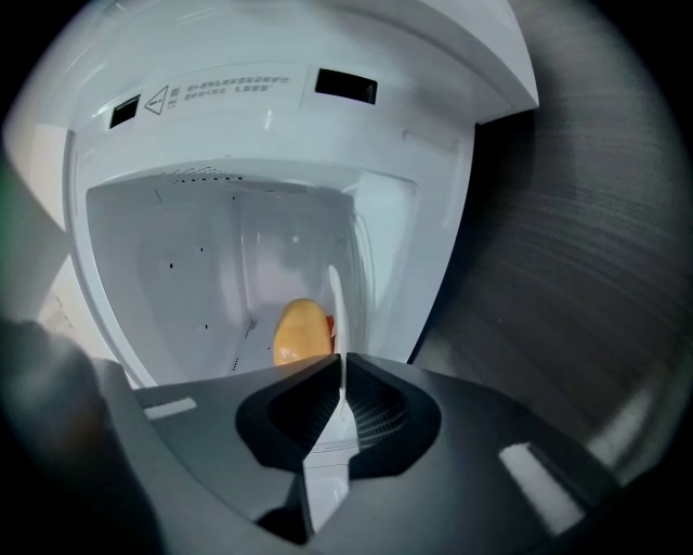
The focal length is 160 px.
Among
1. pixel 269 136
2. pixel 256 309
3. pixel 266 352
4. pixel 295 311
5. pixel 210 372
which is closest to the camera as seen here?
pixel 269 136

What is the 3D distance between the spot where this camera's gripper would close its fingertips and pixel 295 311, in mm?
70

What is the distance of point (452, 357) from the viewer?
0.086 meters

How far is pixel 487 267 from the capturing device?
70mm

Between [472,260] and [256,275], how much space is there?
37.1 cm

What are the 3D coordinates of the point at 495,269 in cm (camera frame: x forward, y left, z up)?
(6.5, -7.5, 0.3)

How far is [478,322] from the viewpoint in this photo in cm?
7.3

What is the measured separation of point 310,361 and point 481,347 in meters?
0.099

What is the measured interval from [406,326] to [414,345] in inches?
0.76

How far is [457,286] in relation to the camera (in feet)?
0.291

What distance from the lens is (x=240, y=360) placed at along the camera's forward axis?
0.253 meters

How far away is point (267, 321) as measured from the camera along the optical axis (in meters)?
0.354

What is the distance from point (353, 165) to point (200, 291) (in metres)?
0.267

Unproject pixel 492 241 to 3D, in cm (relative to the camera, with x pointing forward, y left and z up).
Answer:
(6.7, -7.5, 1.7)

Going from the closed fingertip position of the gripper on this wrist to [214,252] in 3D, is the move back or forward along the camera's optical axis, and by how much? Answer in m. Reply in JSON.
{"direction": "forward", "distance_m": 0.119}

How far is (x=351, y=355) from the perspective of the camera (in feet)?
0.332

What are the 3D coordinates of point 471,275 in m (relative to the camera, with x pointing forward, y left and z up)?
(0.079, -0.071, -0.001)

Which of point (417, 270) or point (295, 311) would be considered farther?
point (295, 311)

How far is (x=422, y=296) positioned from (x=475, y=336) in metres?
0.039

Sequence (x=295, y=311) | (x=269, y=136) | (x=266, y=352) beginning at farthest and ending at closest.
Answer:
(x=266, y=352), (x=295, y=311), (x=269, y=136)

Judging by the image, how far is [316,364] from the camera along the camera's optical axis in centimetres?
8.8

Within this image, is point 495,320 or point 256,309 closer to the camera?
point 495,320

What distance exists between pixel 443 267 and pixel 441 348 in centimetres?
5.9

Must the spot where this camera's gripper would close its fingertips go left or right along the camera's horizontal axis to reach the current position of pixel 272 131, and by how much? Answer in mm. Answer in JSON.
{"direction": "left", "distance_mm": 18}

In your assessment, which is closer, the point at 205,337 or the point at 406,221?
the point at 406,221

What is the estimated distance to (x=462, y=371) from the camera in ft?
0.254

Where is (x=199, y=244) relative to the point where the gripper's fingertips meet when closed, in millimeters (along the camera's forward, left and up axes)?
(81, 204, 97)
